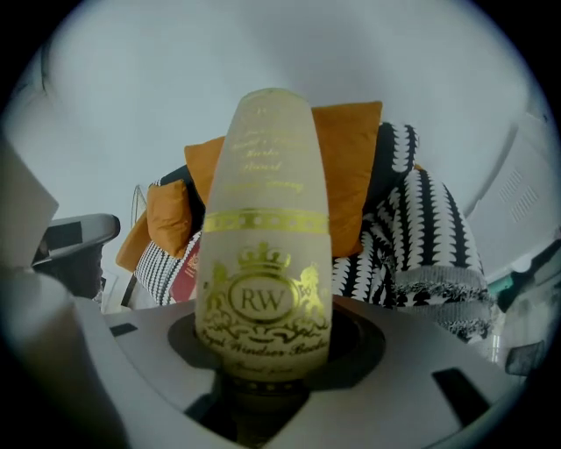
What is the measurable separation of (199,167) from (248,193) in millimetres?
357

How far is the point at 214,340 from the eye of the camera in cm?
4.5

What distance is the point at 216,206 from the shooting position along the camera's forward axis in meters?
0.06

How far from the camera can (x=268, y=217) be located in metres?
0.06

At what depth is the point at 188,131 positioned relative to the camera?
15.95 inches

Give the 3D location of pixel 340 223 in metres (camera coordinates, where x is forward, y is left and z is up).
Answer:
(0.274, -0.132, 0.004)

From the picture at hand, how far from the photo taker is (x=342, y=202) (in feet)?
0.81

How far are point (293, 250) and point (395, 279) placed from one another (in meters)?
0.35

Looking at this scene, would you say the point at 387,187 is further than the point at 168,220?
No

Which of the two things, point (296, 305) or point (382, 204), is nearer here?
point (296, 305)

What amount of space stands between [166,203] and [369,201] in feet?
2.62

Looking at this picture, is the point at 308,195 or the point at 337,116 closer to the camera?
the point at 308,195

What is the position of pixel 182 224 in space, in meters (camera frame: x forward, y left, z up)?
(0.553, 0.467, 0.005)

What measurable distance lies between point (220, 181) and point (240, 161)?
1.5 cm

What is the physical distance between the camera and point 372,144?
0.605ft

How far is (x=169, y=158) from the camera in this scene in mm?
537

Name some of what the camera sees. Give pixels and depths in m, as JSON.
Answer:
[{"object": "cream book", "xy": [268, 229], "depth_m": 0.054}]

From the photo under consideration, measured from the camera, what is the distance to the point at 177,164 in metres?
0.56
